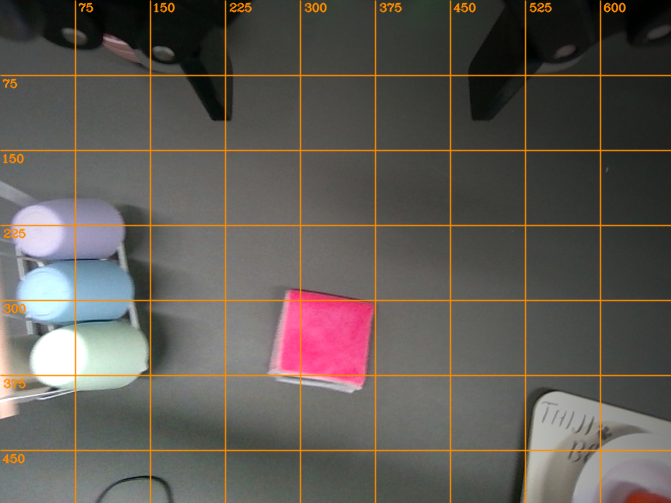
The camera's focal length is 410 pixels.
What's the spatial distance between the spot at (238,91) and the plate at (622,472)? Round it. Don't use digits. Seventy-eight centimetres
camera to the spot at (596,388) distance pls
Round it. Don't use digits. Fifty-eight centimetres
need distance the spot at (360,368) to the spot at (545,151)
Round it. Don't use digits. Forty-five centimetres
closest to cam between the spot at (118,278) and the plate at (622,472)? The spot at (118,278)
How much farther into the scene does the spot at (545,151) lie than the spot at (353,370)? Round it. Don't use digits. Eleven centimetres
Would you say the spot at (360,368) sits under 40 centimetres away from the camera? No
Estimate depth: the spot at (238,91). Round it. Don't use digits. Sixty-two centimetres
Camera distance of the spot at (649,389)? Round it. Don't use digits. Fifty-eight centimetres
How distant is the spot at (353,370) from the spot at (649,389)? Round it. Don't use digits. Forty-four centimetres
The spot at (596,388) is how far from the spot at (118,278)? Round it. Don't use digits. Sixty-six centimetres
